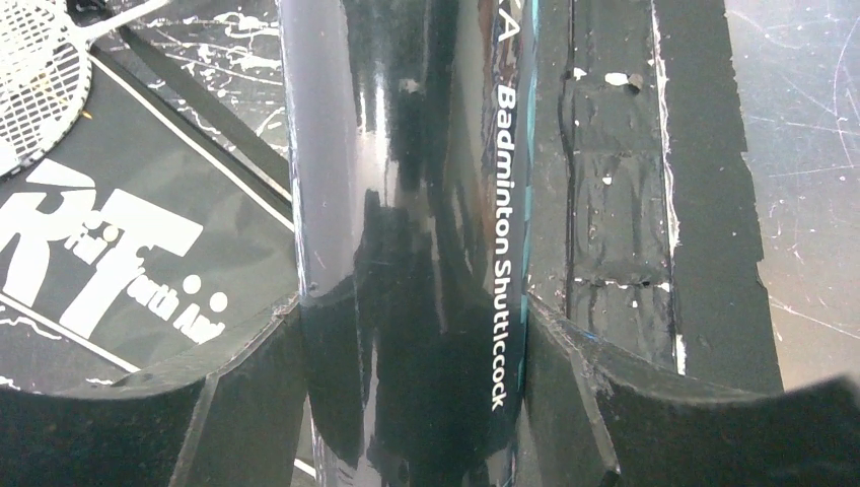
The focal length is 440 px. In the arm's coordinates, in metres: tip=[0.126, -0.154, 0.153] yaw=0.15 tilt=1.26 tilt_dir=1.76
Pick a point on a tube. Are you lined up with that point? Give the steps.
Tube: at (406, 255)
Spot straight below the gripper: (415, 300)
Offset right in the picture ≈ 0.004 m
Offset up in the picture ≈ -0.005 m (measured in the arm's xy plane; from this camera angle, the point appears above the landing spot)
Picture right, in the arm's axes = (cos(yaw), sin(yaw)) = (cos(0.15), sin(0.15)) = (0.989, 0.149)
Picture up, in the arm's axes = (-sin(yaw), cos(yaw)) = (-0.149, 0.989)
Move = offset right × picture right + offset up × picture up = 0.004 × (0.989, 0.149) + (-0.005) × (-0.149, 0.989) = (0.005, -0.004) m
Target = tip + move = (0.126, -0.154) + (0.005, -0.004) = (0.131, -0.158) m
Length of the move = √(0.005² + (-0.004)²) = 0.006 m
Lined up (within 0.02 m)? 0.006 < 0.02, so yes
